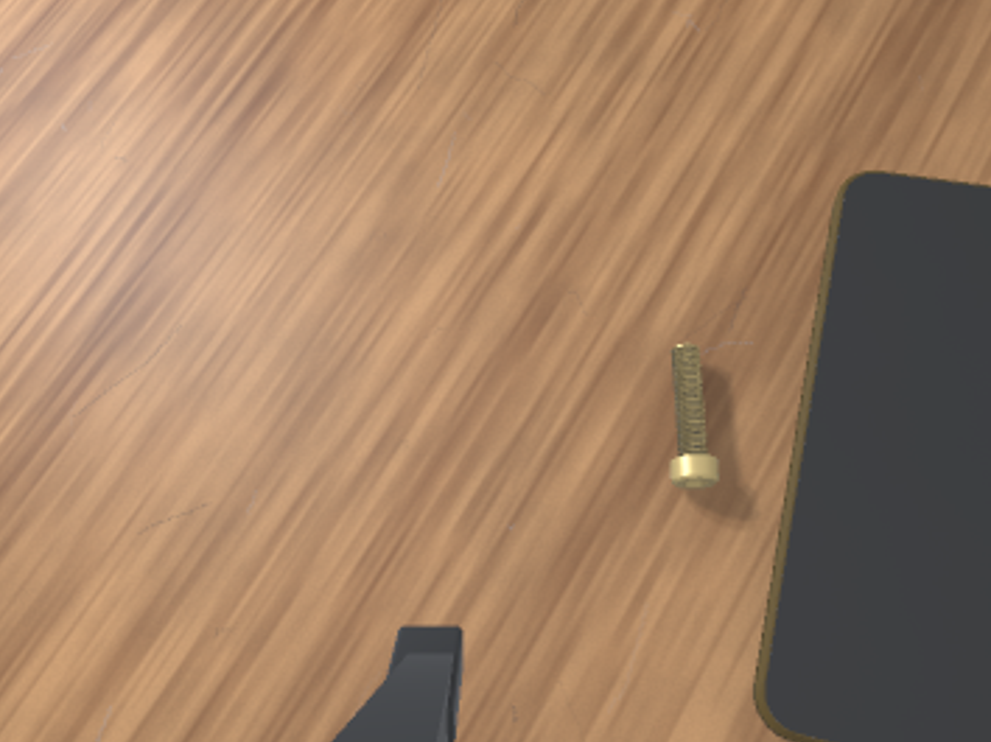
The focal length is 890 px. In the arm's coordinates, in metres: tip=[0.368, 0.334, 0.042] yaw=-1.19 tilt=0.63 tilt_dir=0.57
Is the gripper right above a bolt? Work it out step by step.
Bolt: pixel (690, 424)
Spot straight below the gripper: (711, 685)
Error right in the picture ≈ -0.002 m
Error up in the picture ≈ 0.065 m
Picture right, in the arm's axes = (cos(yaw), sin(yaw)) = (cos(-1.19), sin(-1.19)) = (0.372, -0.928)
Picture up, in the arm's axes = (-sin(yaw), cos(yaw)) = (0.928, 0.372)
Move = error right × picture right + error up × picture up = -0.002 × (0.372, -0.928) + 0.065 × (0.928, 0.372) = (0.060, 0.026) m
Goal = tip + move = (0.368, 0.334) + (0.060, 0.026) = (0.428, 0.360) m
Distance to move = √(0.060² + 0.026²) = 0.065 m
Lined up (within 0.02 m)? 0.065 ≥ 0.02, so no
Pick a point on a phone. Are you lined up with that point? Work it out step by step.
Phone: pixel (953, 488)
Spot straight below the gripper: (711, 685)
Error right in the picture ≈ 0.062 m
Error up in the picture ≈ 0.046 m
Picture right, in the arm's axes = (cos(yaw), sin(yaw)) = (cos(-1.19), sin(-1.19)) = (0.372, -0.928)
Picture up, in the arm's axes = (-sin(yaw), cos(yaw)) = (0.928, 0.372)
Move = error right × picture right + error up × picture up = 0.062 × (0.372, -0.928) + 0.046 × (0.928, 0.372) = (0.066, -0.040) m
Goal = tip + move = (0.368, 0.334) + (0.066, -0.040) = (0.434, 0.294) m
Distance to move = √(0.066² + (-0.040)²) = 0.077 m
Lined up (within 0.02 m)? 0.077 ≥ 0.02, so no
